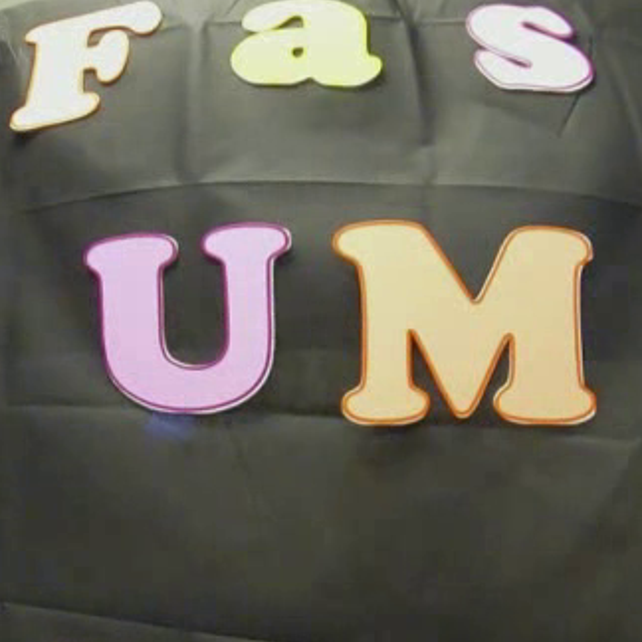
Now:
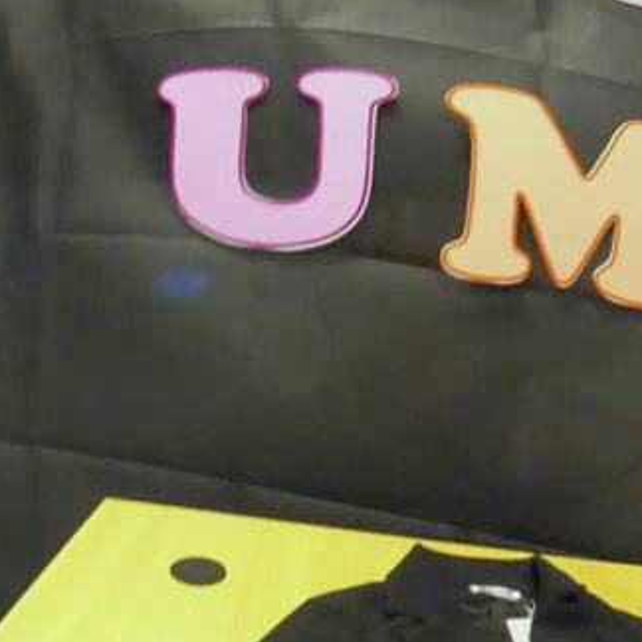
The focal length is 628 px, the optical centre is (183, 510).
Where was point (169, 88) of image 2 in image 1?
[94, 257]
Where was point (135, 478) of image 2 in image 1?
[90, 628]
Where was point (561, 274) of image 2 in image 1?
[460, 405]
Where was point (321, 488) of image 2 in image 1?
[259, 625]
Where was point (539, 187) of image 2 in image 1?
[429, 320]
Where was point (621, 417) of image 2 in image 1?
[535, 530]
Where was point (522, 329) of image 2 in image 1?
[429, 464]
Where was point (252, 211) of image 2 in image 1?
[174, 377]
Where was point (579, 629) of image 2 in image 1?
out of view
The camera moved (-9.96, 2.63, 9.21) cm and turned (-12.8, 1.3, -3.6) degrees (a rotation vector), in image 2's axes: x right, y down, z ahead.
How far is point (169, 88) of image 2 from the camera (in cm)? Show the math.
Same point in image 1: (94, 257)
Lens distortion: too large to triangulate
Depth: about 66.9 cm
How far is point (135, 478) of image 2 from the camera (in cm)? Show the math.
Same point in image 1: (90, 628)
Lens distortion: too large to triangulate
Depth: about 87.6 cm
